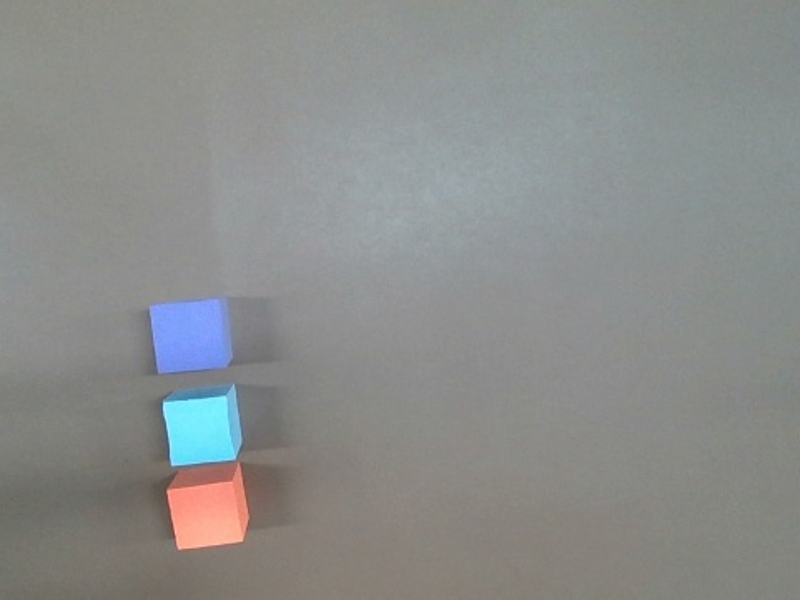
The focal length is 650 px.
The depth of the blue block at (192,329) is 554 mm.
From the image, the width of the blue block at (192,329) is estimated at 66 mm.
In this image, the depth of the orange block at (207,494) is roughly 588 mm.
